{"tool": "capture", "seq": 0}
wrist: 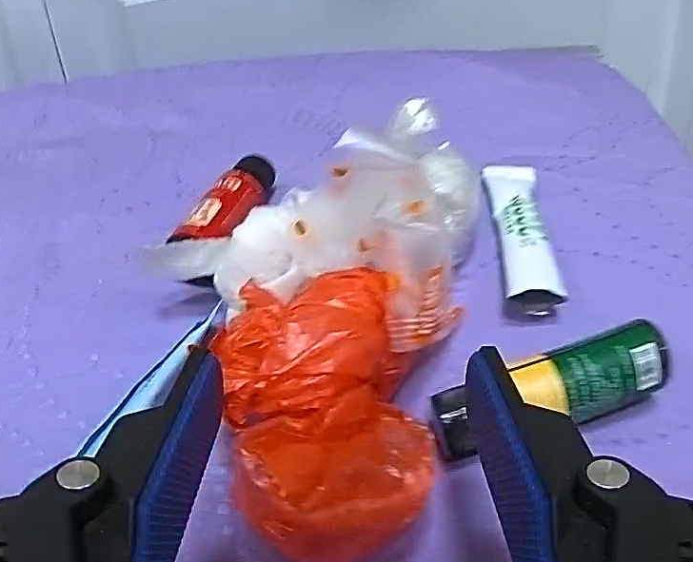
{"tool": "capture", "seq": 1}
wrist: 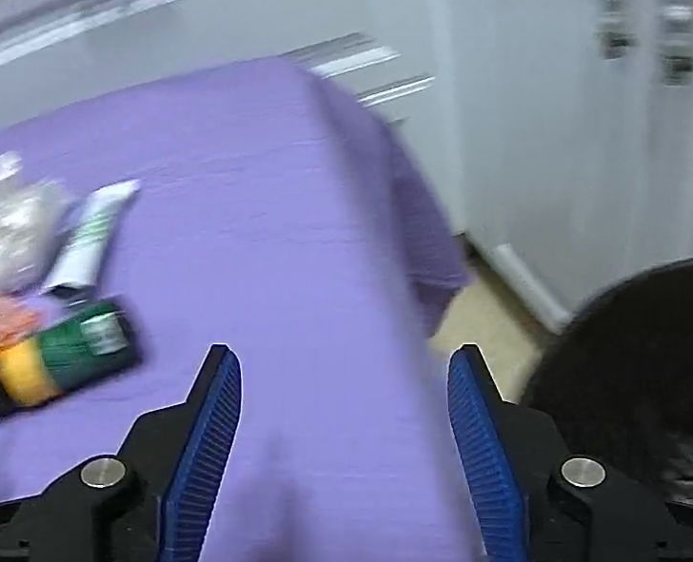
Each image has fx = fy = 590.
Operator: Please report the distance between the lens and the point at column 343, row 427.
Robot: approx. 0.173 m
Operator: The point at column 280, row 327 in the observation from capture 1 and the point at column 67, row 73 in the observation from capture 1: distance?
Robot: approx. 0.587 m
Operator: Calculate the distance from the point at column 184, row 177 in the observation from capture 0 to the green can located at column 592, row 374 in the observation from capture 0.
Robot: approx. 0.219 m
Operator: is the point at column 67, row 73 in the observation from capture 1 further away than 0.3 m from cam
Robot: yes
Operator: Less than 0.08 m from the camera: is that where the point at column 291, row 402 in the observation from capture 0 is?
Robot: no
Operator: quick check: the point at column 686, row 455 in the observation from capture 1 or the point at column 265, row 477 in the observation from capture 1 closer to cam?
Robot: the point at column 265, row 477 in the observation from capture 1
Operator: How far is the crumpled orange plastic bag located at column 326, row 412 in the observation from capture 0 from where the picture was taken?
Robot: approx. 0.132 m
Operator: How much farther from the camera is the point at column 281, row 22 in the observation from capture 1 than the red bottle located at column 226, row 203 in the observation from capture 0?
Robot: 0.453 m
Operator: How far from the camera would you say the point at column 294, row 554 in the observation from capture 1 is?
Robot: approx. 0.144 m
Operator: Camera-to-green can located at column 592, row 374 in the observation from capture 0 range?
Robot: approx. 0.150 m
